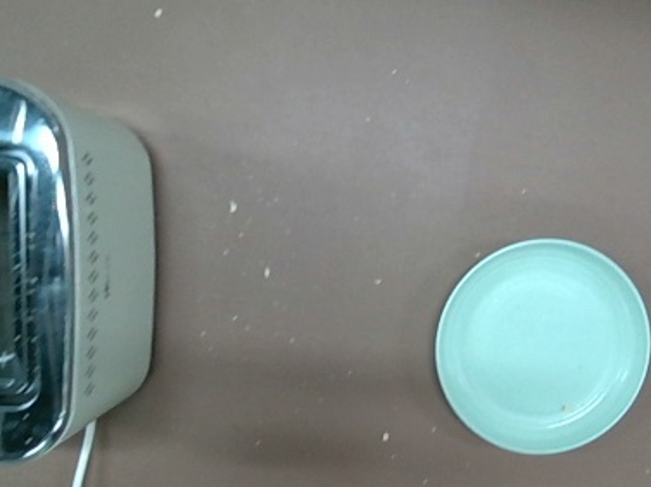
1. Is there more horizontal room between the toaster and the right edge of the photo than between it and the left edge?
Yes
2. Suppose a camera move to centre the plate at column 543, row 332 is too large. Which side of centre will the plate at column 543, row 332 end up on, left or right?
Left
